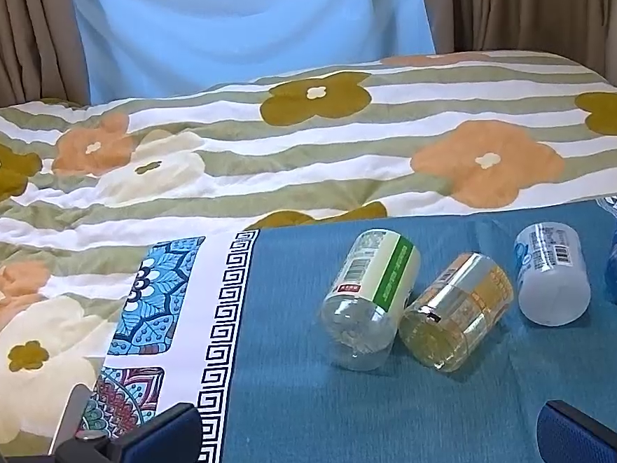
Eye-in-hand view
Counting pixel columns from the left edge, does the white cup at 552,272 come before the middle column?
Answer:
no
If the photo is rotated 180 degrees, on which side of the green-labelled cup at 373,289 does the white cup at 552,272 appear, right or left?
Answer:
left
